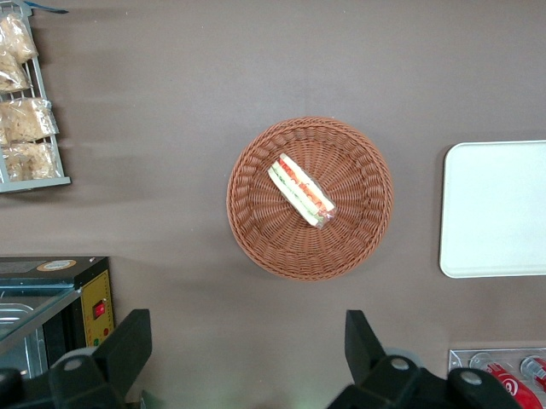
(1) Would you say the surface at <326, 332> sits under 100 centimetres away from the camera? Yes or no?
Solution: yes
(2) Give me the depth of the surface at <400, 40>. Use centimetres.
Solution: 59.5 centimetres
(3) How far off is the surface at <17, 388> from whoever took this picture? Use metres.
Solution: 0.098 metres
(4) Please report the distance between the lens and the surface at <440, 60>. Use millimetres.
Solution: 600 millimetres
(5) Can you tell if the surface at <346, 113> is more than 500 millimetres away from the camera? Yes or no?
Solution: yes
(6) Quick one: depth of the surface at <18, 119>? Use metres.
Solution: 0.589 metres
